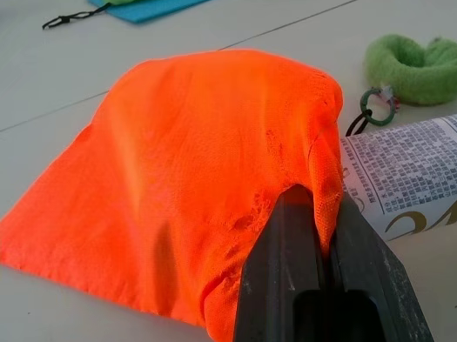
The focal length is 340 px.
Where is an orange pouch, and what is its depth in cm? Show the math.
Position in the image: (145, 217)
Endpoints: (136, 309), (234, 50)
Size in pixels = sqrt((234 - 136)^2 + (309 - 50)^2) = 277 px
Physical size: about 10.7 cm
Depth = focal length * physical size / size in pixels = 340 * 10.7 / 277 = 13.1 cm
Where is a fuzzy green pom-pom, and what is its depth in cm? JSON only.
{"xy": [428, 76], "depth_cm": 20.0}
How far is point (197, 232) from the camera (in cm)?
10.8
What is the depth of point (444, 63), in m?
0.208
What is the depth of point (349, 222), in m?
0.076
